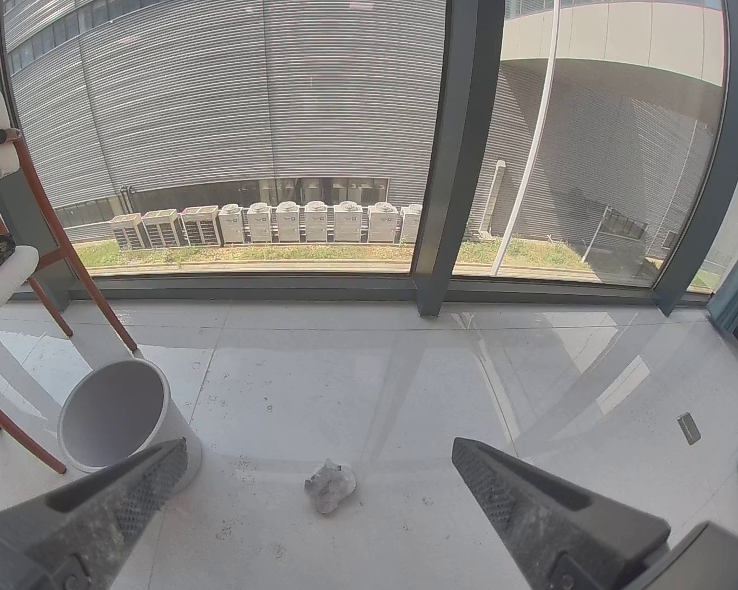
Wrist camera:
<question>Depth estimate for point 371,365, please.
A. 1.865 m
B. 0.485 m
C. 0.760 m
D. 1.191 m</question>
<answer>C. 0.760 m</answer>
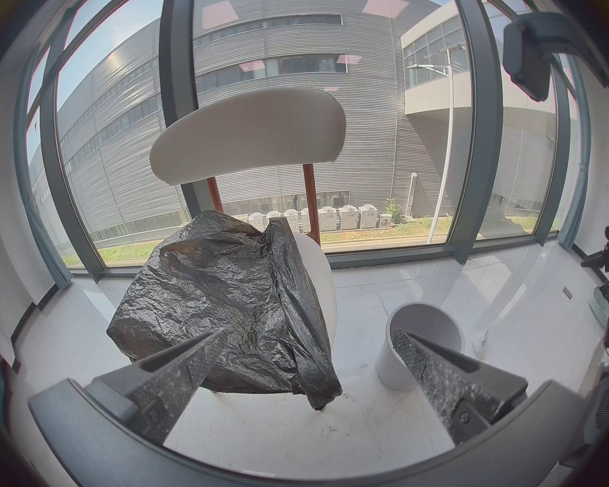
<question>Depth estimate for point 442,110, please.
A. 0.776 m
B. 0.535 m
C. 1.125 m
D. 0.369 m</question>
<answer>B. 0.535 m</answer>
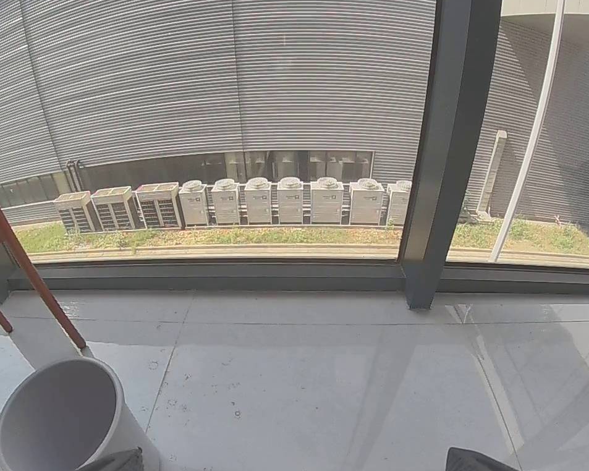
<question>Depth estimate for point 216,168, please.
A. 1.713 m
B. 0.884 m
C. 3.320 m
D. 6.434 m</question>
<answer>B. 0.884 m</answer>
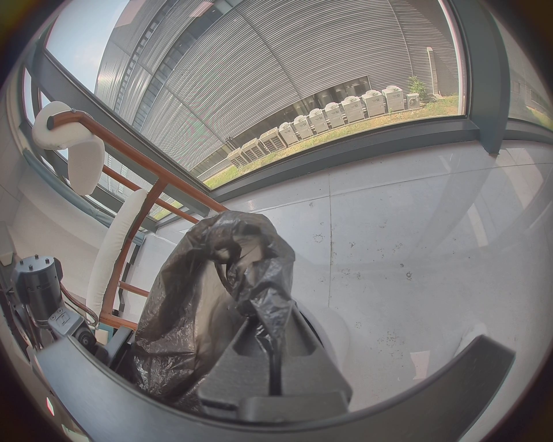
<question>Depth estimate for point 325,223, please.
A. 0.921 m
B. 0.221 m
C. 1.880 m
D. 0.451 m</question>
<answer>D. 0.451 m</answer>
